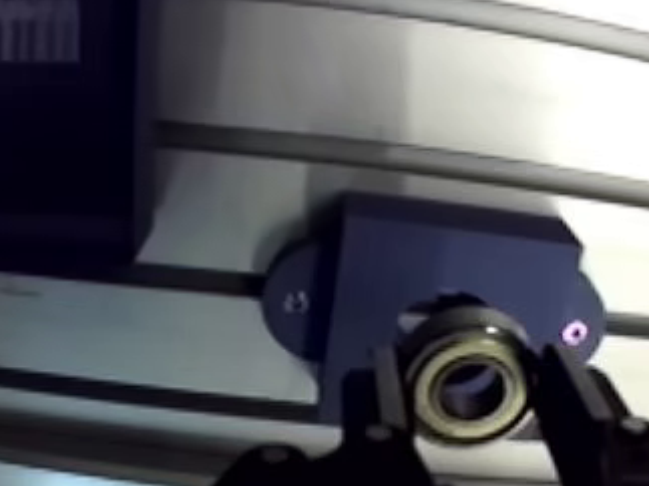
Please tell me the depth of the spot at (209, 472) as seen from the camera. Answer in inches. Roughly 11.2 inches.
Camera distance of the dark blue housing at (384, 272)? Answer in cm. Roughly 23.3 centimeters.
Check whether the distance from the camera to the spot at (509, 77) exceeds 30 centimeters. No.
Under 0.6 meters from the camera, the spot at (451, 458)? Yes.
